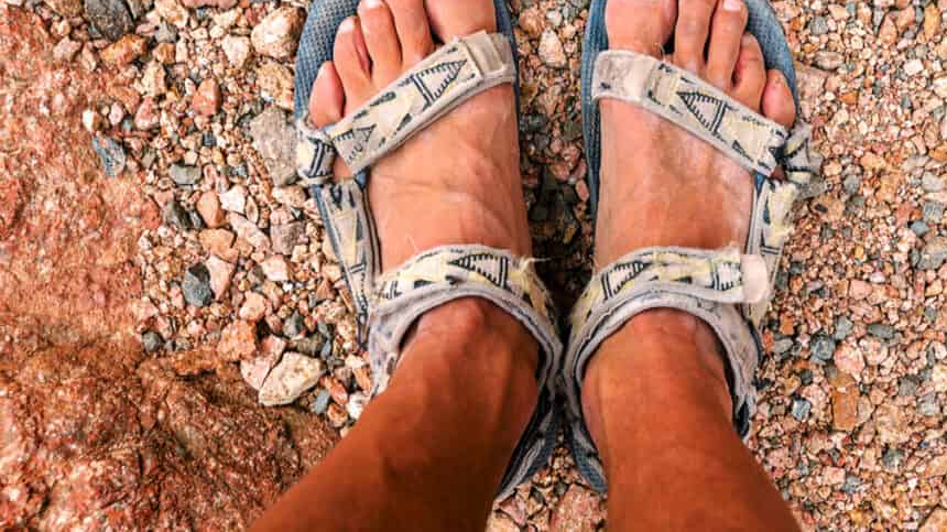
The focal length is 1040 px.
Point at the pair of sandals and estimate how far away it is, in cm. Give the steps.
Location: (516, 278)
Endpoints: (300, 52), (769, 300)
Size in pixels = sqrt((769 - 300)**2 + (300 - 52)**2) = 531 px
Actual size ~ 25.1 cm
Distance = focal length * actual size / size in pixels = 1040 * 25.1 / 531 = 49.2 cm
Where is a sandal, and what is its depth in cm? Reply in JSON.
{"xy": [389, 133], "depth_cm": 50.1}
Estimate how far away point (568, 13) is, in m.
0.512
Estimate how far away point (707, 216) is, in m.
0.494
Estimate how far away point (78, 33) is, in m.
0.495
